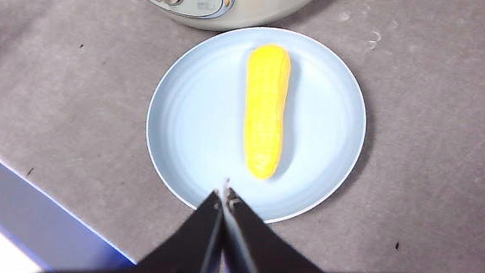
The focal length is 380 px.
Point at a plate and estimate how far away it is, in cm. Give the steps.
Pixel: (193, 128)
Endpoints: (151, 102), (363, 143)
Apparent size = √((363 - 151)² + (143 - 102)²) = 216 px
Physical size ≈ 19.9 cm
Depth = focal length · physical size / apparent size = 380 · 19.9 / 216 = 35.0 cm
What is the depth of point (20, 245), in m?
0.36
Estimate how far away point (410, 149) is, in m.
0.33
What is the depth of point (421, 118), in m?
0.34
